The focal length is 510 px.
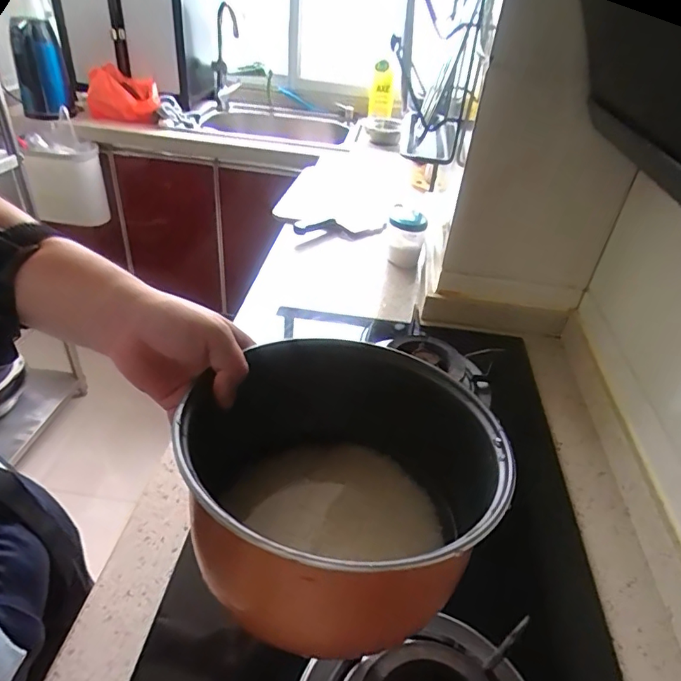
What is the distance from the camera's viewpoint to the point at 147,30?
1.652 metres

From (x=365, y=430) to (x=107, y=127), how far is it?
1639 millimetres

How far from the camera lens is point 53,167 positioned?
161.2 cm

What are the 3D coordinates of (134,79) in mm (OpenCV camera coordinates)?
(-689, -874, 1695)

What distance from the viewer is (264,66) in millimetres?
1843

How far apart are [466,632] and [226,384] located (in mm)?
322

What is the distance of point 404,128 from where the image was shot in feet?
5.057

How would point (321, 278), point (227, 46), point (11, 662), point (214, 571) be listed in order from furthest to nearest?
point (227, 46) > point (321, 278) > point (11, 662) > point (214, 571)

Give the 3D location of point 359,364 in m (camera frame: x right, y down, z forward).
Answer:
(0.015, 0.019, 0.397)

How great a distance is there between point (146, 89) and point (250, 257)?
63.3 cm

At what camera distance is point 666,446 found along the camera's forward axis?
579 mm

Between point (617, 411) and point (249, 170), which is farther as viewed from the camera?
point (249, 170)

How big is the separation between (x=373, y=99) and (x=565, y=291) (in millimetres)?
1286

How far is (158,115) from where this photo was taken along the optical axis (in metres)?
1.635

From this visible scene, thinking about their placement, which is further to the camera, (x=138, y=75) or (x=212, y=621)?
(x=138, y=75)

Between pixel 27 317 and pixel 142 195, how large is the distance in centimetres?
178.3

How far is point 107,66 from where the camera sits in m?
1.641

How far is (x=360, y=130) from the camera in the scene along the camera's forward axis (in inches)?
71.01

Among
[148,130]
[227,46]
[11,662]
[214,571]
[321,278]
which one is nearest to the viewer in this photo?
[214,571]

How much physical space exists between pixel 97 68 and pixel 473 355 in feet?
5.372

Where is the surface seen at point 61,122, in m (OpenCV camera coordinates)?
(-0.868, -0.679, 1.577)

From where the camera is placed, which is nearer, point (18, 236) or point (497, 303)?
point (18, 236)

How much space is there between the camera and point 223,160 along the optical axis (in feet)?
5.383
